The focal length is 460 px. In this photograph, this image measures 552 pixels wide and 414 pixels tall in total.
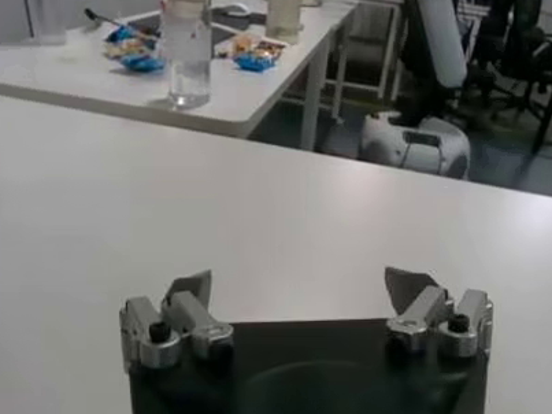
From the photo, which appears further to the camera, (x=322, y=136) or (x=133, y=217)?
(x=322, y=136)

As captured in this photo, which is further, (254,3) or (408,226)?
(254,3)

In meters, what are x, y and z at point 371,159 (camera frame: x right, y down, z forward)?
(0.493, -0.241, 2.297)

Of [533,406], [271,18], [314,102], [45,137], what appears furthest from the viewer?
[314,102]

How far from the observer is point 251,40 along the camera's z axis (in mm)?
1131

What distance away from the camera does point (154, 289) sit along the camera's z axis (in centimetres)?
36.8

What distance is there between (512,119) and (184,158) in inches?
140.37

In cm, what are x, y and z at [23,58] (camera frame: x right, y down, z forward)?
(-48.0, -28.4, 90.5)

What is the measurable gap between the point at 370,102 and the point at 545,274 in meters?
3.296

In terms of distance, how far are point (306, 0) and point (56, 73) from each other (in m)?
1.524

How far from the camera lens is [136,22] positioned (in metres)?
1.230

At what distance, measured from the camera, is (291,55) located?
1149 millimetres

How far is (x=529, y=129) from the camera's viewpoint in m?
3.311

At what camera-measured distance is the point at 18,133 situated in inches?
23.61

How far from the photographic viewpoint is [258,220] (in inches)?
18.40

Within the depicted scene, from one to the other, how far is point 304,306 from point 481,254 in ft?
0.667

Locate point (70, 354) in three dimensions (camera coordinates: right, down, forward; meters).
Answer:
(-0.136, 0.098, 0.310)

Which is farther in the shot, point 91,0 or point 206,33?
point 91,0

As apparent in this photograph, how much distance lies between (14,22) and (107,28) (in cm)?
98.9

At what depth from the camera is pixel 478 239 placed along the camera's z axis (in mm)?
465

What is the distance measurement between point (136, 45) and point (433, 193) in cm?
72.6

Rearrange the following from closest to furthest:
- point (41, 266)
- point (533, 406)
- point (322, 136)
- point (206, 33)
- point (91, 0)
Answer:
point (533, 406)
point (41, 266)
point (206, 33)
point (91, 0)
point (322, 136)

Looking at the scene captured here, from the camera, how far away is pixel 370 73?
402.3 cm
